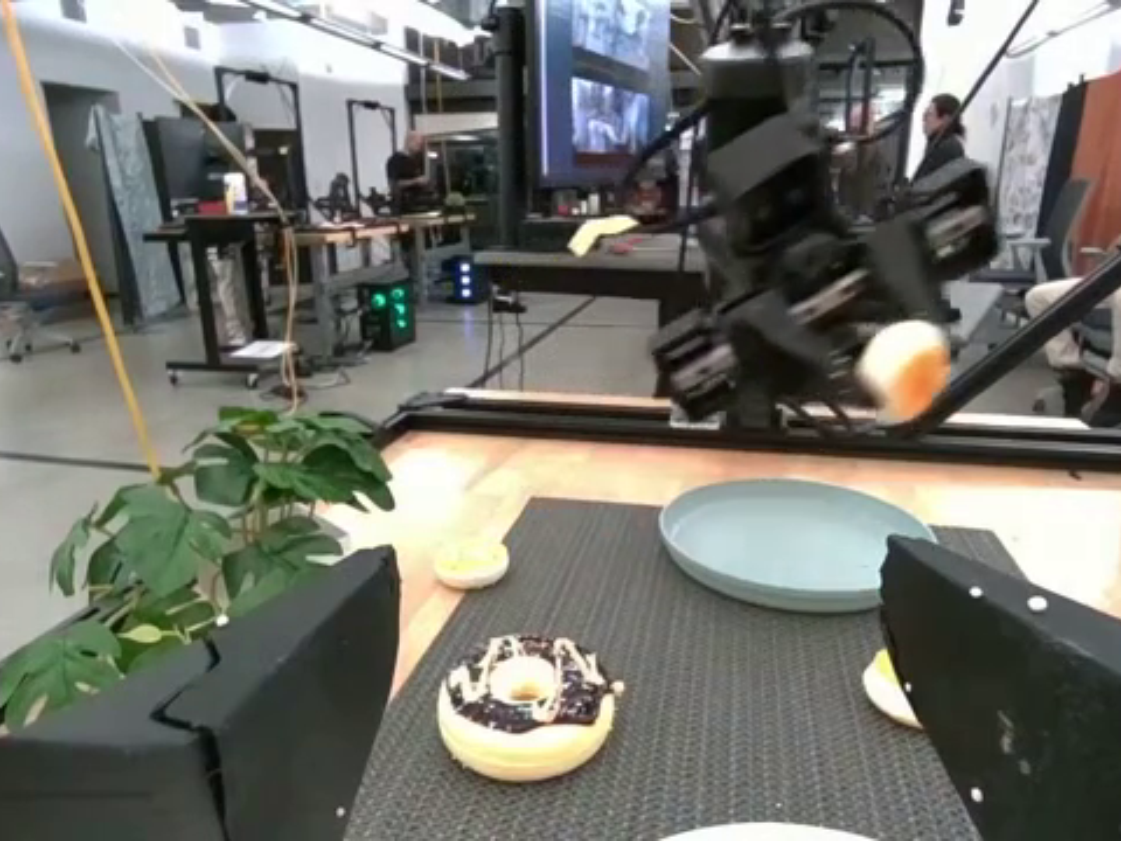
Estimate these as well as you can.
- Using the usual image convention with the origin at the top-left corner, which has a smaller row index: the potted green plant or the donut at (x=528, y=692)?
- the potted green plant
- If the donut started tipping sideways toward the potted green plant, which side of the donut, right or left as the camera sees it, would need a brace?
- left
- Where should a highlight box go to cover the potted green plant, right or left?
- left
